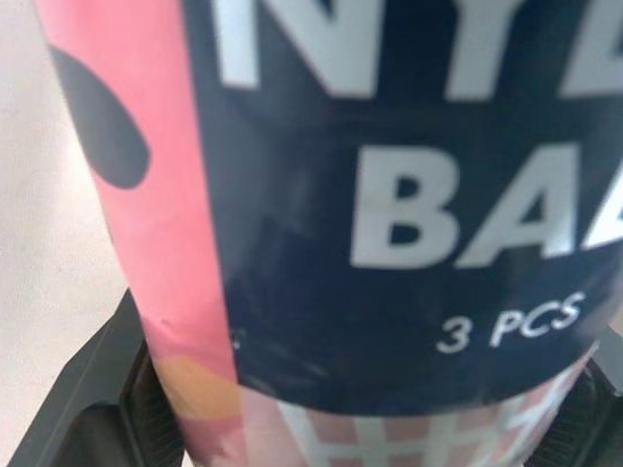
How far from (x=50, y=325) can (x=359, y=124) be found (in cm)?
10.1

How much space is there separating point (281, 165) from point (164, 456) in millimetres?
49

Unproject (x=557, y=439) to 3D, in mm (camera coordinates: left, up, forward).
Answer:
(-35, -29, 63)

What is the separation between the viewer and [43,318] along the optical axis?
0.349 feet

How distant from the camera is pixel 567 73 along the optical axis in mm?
38

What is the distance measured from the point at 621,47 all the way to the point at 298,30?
2.6 centimetres

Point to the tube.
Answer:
(387, 201)

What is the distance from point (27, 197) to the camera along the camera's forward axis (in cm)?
11.2

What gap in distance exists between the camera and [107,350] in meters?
0.061

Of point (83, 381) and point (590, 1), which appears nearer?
point (590, 1)

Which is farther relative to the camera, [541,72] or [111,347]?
[111,347]

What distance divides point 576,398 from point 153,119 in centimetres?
6.3

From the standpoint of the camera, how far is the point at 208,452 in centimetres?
5.9

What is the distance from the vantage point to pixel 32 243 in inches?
4.32

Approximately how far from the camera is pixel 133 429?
0.189ft

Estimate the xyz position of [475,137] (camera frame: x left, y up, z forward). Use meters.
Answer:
(-0.014, 0.008, 0.039)

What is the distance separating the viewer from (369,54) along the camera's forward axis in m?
0.036
